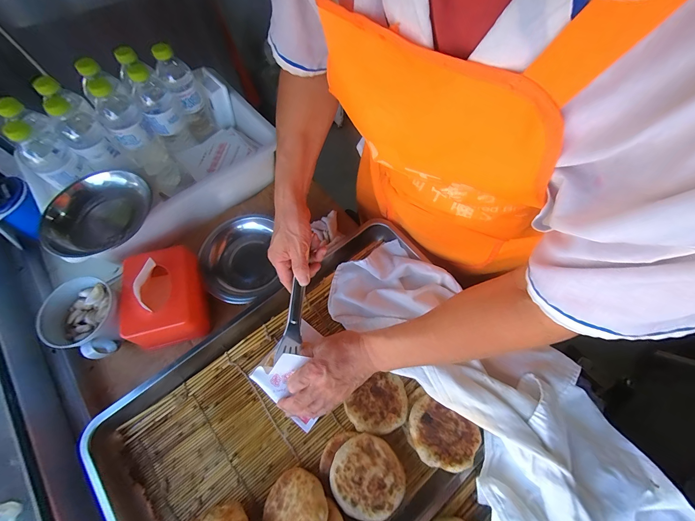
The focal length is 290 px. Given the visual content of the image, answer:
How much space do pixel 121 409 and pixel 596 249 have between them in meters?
0.592

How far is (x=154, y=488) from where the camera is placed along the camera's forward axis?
0.416 meters

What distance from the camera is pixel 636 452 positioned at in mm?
395

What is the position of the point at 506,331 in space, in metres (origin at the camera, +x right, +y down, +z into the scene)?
(0.155, 0.070, 0.286)

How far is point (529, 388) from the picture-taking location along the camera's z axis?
1.283 feet

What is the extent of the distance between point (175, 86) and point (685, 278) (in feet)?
2.326

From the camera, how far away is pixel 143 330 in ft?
1.450

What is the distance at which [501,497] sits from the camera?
14.09 inches

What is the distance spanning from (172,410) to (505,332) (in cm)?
48.7

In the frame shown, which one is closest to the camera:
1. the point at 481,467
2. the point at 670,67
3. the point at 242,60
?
the point at 670,67

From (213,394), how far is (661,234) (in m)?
0.537

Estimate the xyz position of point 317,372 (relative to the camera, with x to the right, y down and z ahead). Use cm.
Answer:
(-4.1, 15.1, 39.7)

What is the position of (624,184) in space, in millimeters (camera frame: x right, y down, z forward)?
(149, -41, 158)

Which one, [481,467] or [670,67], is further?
[481,467]

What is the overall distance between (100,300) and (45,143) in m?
0.259

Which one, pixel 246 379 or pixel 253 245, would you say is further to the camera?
pixel 253 245

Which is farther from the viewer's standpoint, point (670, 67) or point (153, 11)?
point (153, 11)

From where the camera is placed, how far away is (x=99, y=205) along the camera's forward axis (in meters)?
0.490

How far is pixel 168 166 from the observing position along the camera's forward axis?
61.8 centimetres

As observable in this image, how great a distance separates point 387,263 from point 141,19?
112.2 centimetres

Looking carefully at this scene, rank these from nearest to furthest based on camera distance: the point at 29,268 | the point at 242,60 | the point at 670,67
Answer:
the point at 670,67
the point at 29,268
the point at 242,60

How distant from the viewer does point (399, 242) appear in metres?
0.533

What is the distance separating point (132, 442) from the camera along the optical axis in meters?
0.439
